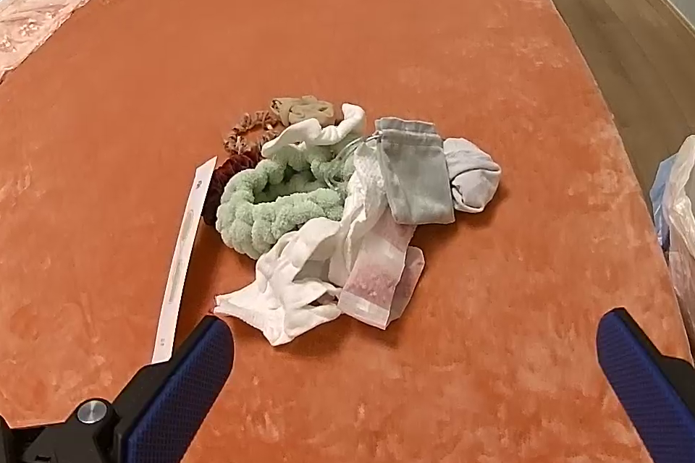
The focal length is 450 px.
<question>Camera-relative depth: does the grey pouch at (415,178) move closer or farther to get to the orange bed cover at (381,19)?</question>
<answer>Farther</answer>
<question>right or left: where does the rolled pale sock at (471,178) have to go to get to the green braided headband at (266,206)?</question>
<answer>Left</answer>
<question>Where is the green braided headband at (266,206) relative to the grey pouch at (415,178) in the image, left or right?</question>
<answer>Left</answer>
<question>Based on the photo, is the rolled pale sock at (471,178) narrow enough to grip with fingers that open to 3.1 cm? Return a boolean.</question>
<answer>False</answer>
<question>Destination is the orange bed cover at (381,19). Moving the long white paper strip at (181,249) there: closer to the camera or farther from the camera?</question>
<answer>Farther</answer>
